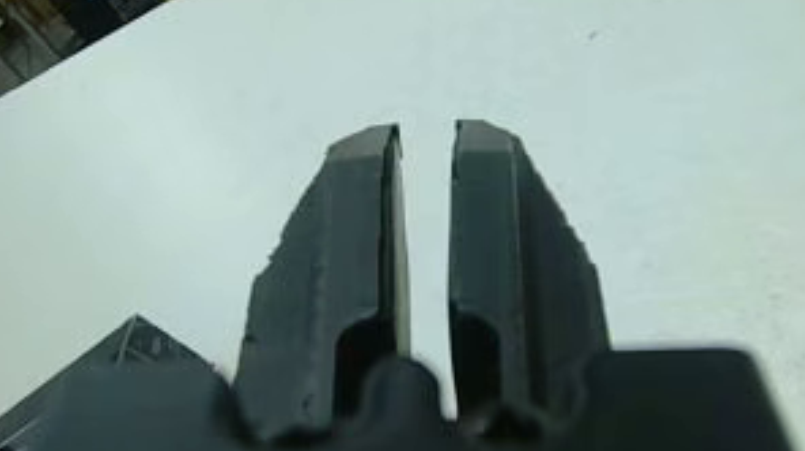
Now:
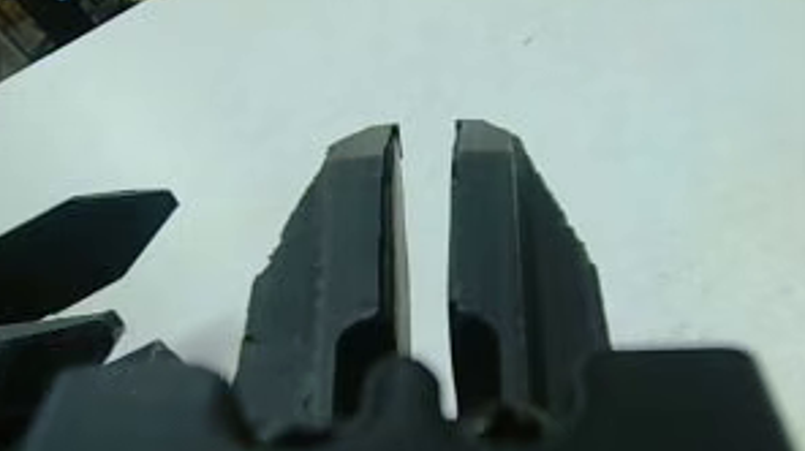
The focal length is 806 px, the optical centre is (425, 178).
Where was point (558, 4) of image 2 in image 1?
[604, 2]
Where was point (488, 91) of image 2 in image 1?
[530, 93]
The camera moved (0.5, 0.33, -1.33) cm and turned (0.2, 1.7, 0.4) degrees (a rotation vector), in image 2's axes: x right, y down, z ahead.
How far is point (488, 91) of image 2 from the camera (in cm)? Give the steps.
In image 1: (530, 93)
Lens distortion: small
With the camera's turn undone = (530, 93) rotated by (-0.2, -1.7, -0.4) degrees = (505, 95)
Shift in x = 505 - 488 = 17 px
Pixels from centre = 505 - 425 = 80 px
Depth = (focal length × move right - pixels from centre × move ahead) / shift = (806 × 0.5 - 80 × (-1.33)) / 17 = (403 - (-106.4)) / 17 = 509.4 / 17 = 30.0 cm
